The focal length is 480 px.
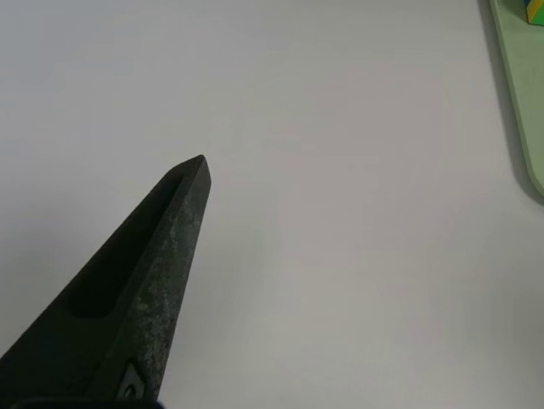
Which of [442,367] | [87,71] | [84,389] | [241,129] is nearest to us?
[84,389]

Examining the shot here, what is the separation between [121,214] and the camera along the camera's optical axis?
0.336 m

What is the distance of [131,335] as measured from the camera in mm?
81

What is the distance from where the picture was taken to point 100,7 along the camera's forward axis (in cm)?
40.7

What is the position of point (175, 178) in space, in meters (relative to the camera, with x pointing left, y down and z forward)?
(0.022, -0.006, 0.116)

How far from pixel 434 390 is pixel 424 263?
0.080 m

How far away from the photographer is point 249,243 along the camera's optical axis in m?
0.323

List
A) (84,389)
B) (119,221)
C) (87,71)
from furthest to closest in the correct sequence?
(87,71) → (119,221) → (84,389)

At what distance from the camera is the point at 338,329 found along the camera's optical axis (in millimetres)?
298

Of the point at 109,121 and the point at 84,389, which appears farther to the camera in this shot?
the point at 109,121

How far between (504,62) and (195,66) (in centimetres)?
24.9

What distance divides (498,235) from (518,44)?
7.05 inches

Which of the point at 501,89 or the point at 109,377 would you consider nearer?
the point at 109,377

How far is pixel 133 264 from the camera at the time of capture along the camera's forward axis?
9.2 cm

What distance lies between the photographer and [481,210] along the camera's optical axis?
322mm

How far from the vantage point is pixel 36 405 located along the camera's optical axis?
0.065m

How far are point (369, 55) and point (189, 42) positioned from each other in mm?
145

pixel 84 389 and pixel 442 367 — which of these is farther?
pixel 442 367

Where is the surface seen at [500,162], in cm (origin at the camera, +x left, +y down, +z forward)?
(-17.3, -3.1, 33.6)

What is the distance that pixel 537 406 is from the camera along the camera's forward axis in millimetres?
273

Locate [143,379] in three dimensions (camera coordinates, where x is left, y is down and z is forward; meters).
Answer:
(0.021, 0.030, 0.086)

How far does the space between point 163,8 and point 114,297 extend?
370 mm

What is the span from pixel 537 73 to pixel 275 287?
10.92 inches
